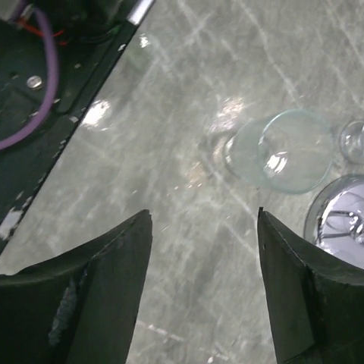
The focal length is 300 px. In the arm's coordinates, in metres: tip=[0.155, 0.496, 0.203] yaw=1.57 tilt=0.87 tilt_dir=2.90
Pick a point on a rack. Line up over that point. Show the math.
Rack: at (356, 220)
Where the gripper would land: (166, 190)
Error right in the picture ≈ 0.226 m
Error up in the picture ≈ -0.039 m
Picture right, in the arm's axes = (cos(yaw), sin(yaw)) = (cos(1.57), sin(1.57)) = (0.001, 1.000)
Picture up, in the arm's axes = (-sin(yaw), cos(yaw)) = (-1.000, 0.001)
Move = error right · picture right + error up · picture up = 0.226 · (0.001, 1.000) + (-0.039) · (-1.000, 0.001) = (0.039, 0.226) m
Target = tip + move = (0.155, 0.496) + (0.039, 0.226) = (0.194, 0.722) m
Distance to move = √(0.039² + 0.226²) = 0.229 m
Lined up before the move (within 0.02 m)? 0.229 ≥ 0.02, so no
